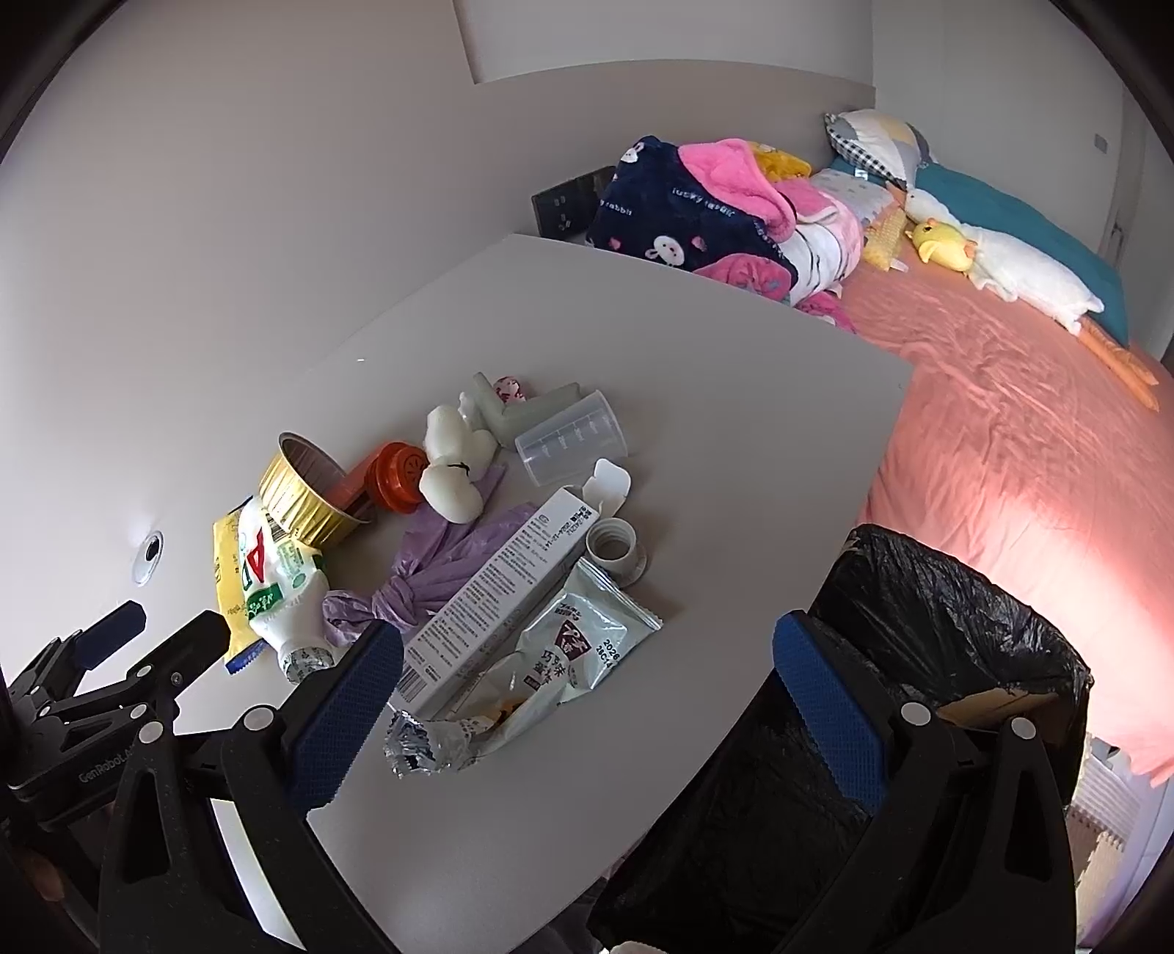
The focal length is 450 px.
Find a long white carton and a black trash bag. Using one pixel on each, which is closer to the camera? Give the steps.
Long white carton: pixel (454, 643), depth ≈ 19.3 cm
Black trash bag: pixel (943, 637), depth ≈ 29.5 cm
Compare the depths: 19.3 < 29.5
Closer: long white carton
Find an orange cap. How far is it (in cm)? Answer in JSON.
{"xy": [393, 475], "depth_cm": 24.4}
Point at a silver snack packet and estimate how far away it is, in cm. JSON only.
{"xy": [593, 624], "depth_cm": 20.3}
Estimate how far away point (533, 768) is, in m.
0.180
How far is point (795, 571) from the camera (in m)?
0.217
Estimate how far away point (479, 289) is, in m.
0.431
